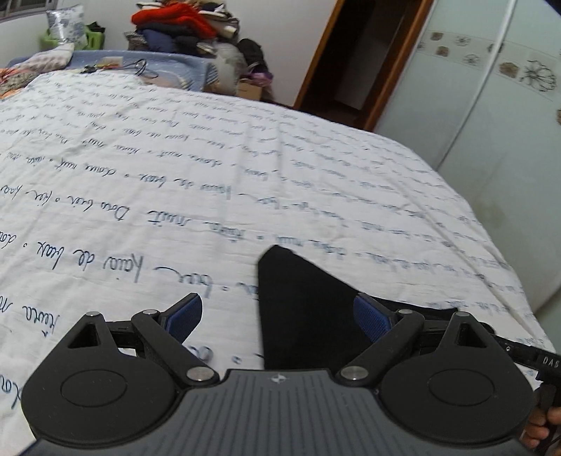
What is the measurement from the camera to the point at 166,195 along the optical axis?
276mm

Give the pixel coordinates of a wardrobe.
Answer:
(491, 87)

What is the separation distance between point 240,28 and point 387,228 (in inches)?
102.06

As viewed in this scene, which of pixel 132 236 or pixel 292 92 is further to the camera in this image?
pixel 292 92

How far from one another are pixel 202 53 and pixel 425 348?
224.7 centimetres

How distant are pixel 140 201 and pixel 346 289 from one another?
23.5cm

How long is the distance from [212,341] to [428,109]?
143.9cm

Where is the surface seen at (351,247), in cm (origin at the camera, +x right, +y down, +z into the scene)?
(9.1, 1.7, 31.8)

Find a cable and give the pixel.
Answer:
[140, 68]

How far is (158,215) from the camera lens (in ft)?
0.823

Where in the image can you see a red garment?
[175,17]

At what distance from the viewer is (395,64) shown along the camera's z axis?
137.1 cm

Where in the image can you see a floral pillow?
(66,21)

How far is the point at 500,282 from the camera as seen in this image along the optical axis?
36.5 centimetres

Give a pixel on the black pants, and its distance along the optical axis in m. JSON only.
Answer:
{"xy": [301, 309], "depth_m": 0.217}

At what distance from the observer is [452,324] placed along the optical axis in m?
0.076

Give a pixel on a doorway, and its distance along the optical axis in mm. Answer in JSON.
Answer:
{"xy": [361, 52], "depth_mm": 3367}

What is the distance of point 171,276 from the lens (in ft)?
0.677

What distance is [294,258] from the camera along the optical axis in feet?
0.855

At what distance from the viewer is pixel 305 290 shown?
0.766 ft

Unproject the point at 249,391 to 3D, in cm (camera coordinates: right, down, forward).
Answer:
(-0.7, 3.6, 5.2)

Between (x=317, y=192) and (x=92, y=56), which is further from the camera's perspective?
(x=92, y=56)
